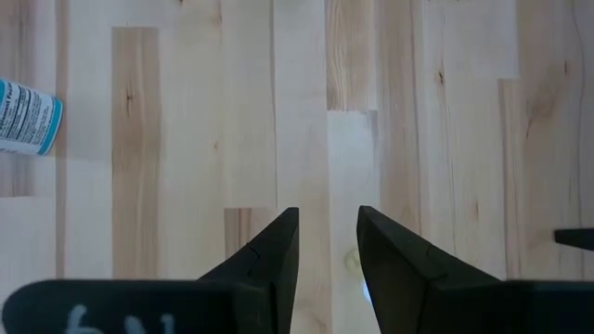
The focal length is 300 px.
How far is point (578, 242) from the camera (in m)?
0.257
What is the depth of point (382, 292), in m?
0.080
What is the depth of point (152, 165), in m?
0.245
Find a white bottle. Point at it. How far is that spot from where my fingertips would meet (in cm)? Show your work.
Where the fingertips would meet: pixel (330, 220), depth ≈ 10.9 cm
White bottle: pixel (32, 108), depth ≈ 21.3 cm
Forward = object depth - fingertip depth = 21.3 - 10.9 = 10.4 cm
Right of the fingertips ≈ -20.3 cm
Down from the fingertips ≈ -6.2 cm
Distance = sqrt(forward^2 + right^2 + down^2) = sqrt(10.4^2 + (-20.3)^2 + (-6.2)^2) = 23.6 cm
